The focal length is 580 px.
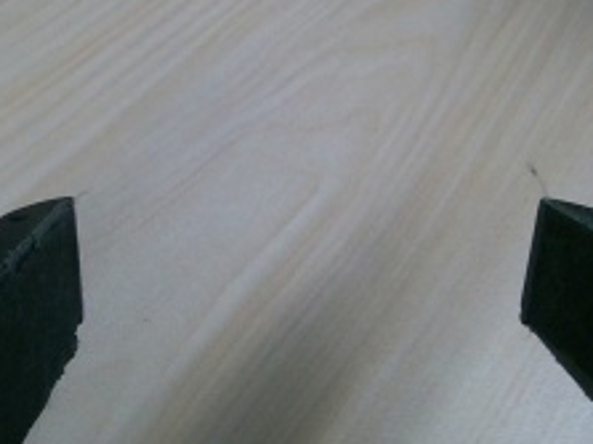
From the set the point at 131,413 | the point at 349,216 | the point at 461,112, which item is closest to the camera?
the point at 131,413

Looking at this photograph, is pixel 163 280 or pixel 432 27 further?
pixel 432 27

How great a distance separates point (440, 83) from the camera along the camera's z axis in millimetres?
190

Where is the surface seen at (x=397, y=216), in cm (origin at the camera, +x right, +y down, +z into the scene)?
(2.8, -0.2, 16.8)

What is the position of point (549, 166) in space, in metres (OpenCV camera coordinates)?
(0.077, -0.017, 0.182)

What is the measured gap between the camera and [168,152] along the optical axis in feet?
0.543

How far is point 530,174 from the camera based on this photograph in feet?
0.590

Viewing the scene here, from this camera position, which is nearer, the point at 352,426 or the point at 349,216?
the point at 352,426

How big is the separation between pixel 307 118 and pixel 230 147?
0.026m

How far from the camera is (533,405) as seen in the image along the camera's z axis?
0.151m

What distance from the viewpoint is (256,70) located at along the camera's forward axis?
0.182 meters

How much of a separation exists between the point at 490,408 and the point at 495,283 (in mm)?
33

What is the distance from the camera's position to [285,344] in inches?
5.84

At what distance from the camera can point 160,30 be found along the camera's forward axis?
0.602ft

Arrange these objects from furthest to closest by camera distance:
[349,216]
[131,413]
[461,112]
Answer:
[461,112], [349,216], [131,413]

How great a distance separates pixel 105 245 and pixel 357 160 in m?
0.077

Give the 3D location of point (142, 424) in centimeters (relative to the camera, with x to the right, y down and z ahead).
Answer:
(-3.7, 4.8, 13.6)

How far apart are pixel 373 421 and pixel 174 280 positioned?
0.061m

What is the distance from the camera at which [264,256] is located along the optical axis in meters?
0.157

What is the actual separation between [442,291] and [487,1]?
0.113 metres

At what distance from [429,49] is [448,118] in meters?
0.028

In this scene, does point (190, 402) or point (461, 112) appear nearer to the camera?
point (190, 402)

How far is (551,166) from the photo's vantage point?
18.2 cm
